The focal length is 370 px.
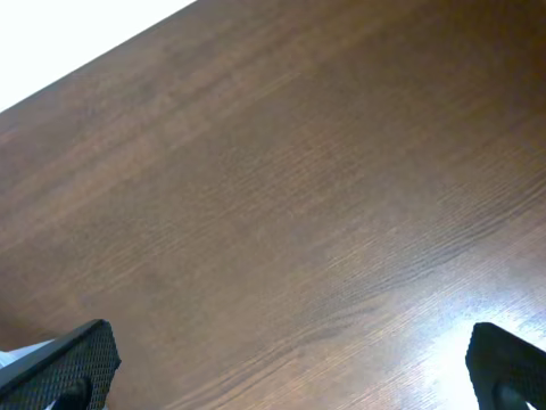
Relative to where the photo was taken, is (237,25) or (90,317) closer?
(90,317)

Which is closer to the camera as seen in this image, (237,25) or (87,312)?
(87,312)

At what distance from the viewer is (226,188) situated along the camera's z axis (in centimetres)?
42.6

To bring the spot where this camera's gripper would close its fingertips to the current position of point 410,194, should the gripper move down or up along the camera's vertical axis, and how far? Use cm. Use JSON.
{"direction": "up", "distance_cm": 4.7}

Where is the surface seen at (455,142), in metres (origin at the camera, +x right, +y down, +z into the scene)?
(0.213, -0.072, 0.421)

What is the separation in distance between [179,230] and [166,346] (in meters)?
0.128

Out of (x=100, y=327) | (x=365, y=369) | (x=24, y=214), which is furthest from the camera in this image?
(x=24, y=214)

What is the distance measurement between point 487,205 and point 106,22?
47.4 cm

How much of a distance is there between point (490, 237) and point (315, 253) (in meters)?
0.200

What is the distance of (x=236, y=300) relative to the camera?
41.2 cm

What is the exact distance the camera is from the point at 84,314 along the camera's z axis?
417 millimetres

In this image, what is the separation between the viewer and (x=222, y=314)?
410 millimetres

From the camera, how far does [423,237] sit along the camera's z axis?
0.411 m

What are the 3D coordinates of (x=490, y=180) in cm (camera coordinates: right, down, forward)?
(25.2, -2.8, 41.5)

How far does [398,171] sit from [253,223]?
178mm

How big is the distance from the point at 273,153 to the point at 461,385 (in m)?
0.330

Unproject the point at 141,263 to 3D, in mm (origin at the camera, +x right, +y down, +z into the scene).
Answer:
(-147, 66, 420)

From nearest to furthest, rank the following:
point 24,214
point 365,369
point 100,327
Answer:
point 100,327 < point 365,369 < point 24,214

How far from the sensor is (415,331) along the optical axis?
1.312 feet

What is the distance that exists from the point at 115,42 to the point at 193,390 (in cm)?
41.0

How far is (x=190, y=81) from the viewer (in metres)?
0.442

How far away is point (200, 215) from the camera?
423 millimetres

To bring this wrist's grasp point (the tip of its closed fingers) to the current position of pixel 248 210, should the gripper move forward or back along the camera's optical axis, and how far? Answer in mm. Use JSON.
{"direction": "forward", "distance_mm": 327}

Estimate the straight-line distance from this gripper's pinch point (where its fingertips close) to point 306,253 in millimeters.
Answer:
322

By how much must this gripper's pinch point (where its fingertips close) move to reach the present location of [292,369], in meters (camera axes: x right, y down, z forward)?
(0.018, 0.145, 0.306)

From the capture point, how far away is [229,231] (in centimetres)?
42.0

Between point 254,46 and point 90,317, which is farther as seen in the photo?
point 254,46
